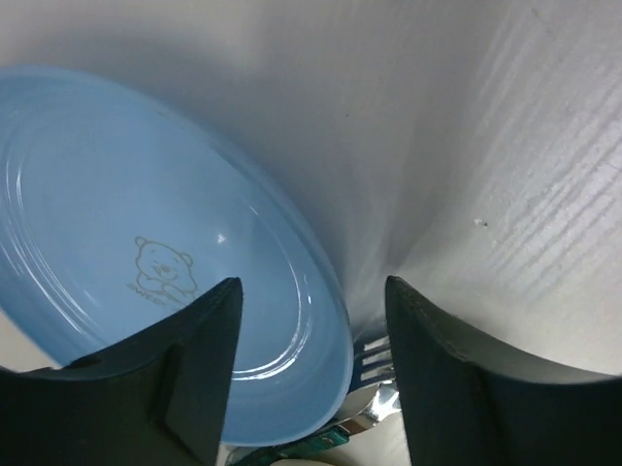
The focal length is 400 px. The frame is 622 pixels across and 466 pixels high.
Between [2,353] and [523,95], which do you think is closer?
[523,95]

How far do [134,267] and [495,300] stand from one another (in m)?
0.163

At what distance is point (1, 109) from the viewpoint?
155 millimetres

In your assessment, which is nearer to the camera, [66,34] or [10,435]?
[10,435]

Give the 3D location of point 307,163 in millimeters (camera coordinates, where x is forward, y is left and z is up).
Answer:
(140, 1, 24)

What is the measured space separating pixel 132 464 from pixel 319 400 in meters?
0.133

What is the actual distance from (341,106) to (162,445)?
0.101 metres

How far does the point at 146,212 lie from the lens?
174 millimetres

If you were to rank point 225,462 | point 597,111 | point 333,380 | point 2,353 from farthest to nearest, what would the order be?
1. point 2,353
2. point 225,462
3. point 333,380
4. point 597,111

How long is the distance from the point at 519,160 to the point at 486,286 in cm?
4.8

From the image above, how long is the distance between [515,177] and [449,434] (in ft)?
0.253

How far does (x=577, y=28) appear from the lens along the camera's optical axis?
0.096 meters

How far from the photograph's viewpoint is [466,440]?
0.069 meters

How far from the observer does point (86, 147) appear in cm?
16.2

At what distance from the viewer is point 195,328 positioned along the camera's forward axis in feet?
0.315

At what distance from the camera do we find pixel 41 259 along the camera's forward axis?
212 mm

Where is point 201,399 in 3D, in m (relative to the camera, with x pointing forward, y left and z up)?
(0.098, 0.027, -0.041)

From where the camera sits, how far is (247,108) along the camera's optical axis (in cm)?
13.6

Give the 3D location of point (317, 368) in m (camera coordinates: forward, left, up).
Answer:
(0.188, -0.003, -0.064)

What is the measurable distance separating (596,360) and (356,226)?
100mm

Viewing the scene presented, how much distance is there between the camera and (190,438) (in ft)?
0.292

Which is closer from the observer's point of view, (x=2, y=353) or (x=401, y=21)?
(x=401, y=21)

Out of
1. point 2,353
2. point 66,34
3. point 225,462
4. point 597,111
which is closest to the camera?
point 597,111
